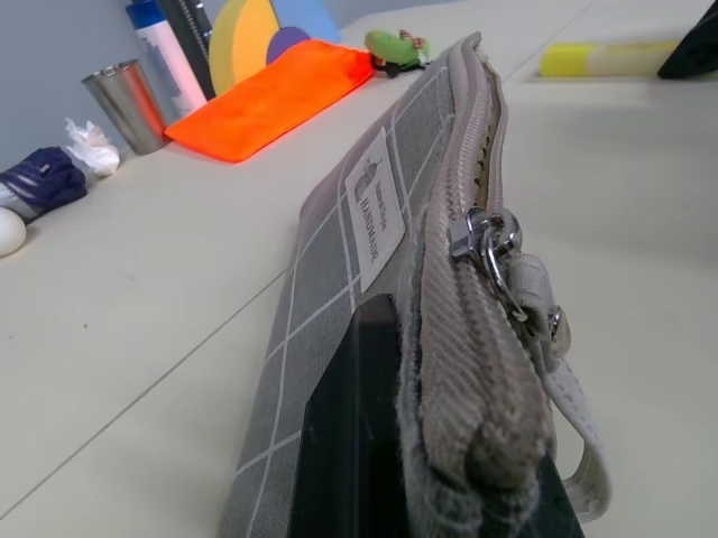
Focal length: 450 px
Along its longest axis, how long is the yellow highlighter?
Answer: approx. 8 cm
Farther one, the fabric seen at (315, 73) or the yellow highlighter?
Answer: the fabric
